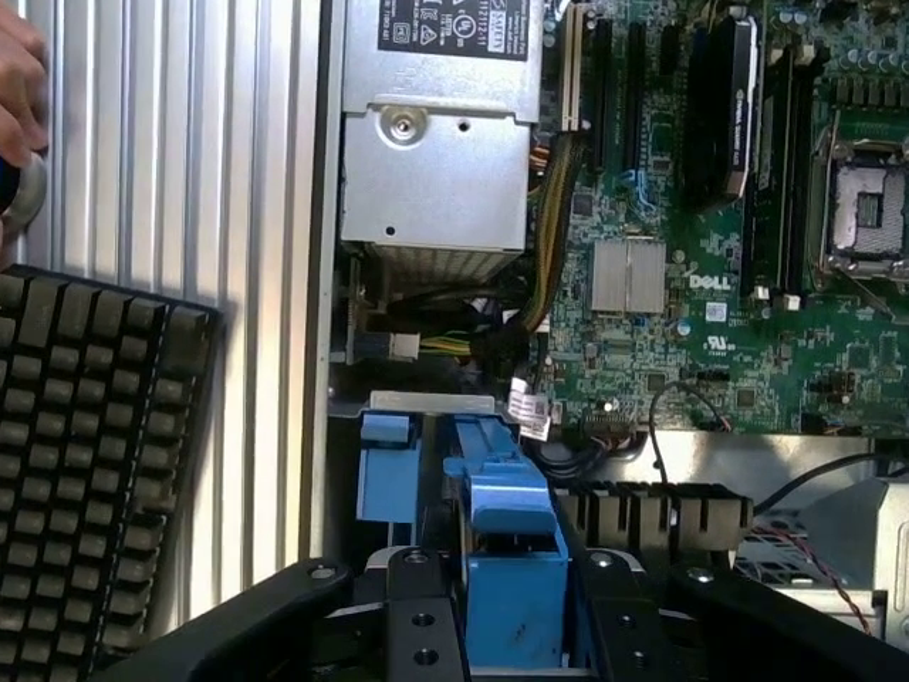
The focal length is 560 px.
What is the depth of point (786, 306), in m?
0.33
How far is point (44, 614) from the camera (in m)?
0.32
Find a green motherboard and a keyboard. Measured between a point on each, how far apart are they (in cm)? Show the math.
Green motherboard: pixel (712, 286), depth ≈ 34.7 cm
Keyboard: pixel (87, 469), depth ≈ 32.3 cm
Gap across the image ≈ 39.1 cm
Depth gap = 34.7 - 32.3 = 2.4 cm
Total distance = sqrt(gap across the image^2 + depth gap^2) = sqrt(39.1^2 + 2.4^2) = 39.2 cm
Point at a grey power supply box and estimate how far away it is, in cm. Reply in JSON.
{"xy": [433, 155], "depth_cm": 18.9}
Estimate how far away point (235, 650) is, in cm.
8.0
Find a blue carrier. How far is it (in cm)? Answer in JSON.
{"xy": [504, 532], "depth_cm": 11.9}
